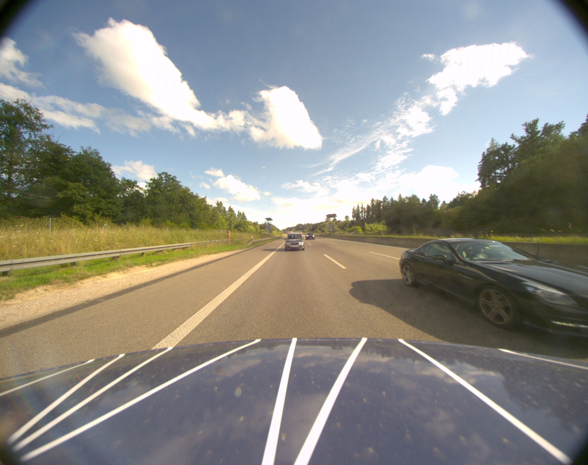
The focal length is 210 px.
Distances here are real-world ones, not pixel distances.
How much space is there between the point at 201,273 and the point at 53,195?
134 feet

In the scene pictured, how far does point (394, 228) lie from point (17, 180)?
9484cm

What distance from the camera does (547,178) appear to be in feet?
84.7

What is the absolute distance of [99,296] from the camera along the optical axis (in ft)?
19.5

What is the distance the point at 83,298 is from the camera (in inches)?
227

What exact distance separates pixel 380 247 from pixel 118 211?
4262 cm

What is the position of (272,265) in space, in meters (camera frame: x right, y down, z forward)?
(-1.19, 1.63, 10.92)

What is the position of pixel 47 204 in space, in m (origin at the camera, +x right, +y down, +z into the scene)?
(-37.57, -4.63, 31.40)

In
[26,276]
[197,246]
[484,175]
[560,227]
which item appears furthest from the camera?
[484,175]

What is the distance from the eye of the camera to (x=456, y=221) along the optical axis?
47.0 m

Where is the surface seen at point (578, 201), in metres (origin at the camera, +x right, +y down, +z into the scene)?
(32.94, -3.87, 24.03)

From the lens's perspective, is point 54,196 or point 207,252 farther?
point 54,196

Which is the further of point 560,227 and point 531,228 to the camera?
point 531,228

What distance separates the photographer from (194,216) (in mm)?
77650

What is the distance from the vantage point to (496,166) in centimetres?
7787

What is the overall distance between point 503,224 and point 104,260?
159 feet

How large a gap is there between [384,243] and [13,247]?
26991 mm

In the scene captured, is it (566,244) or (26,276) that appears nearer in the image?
(26,276)

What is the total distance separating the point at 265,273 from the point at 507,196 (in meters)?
45.5

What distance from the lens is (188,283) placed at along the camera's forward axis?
294 inches

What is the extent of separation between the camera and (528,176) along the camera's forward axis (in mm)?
27849

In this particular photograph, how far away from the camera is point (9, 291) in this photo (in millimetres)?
5431

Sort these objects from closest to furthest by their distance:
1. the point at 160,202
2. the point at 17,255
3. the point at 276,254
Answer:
the point at 17,255 < the point at 276,254 < the point at 160,202
